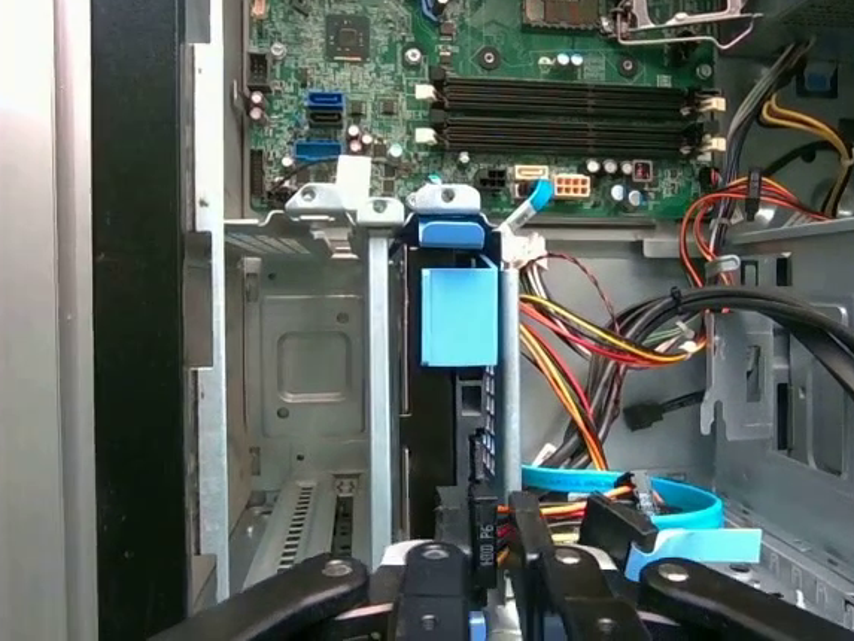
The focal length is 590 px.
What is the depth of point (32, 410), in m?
0.289
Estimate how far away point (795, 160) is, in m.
0.333
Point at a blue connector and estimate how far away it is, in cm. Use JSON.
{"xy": [319, 100], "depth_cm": 28.4}
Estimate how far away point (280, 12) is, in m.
0.285
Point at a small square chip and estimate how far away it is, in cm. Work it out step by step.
Position in the image: (346, 30)
Opposite edges: (347, 15), (347, 60)
Span in the image = 60 − 15 = 45 px
True span ≈ 2.2 cm
Distance = focal length × true span / span in the image = 590 × 2.2 / 45 = 28.8 cm
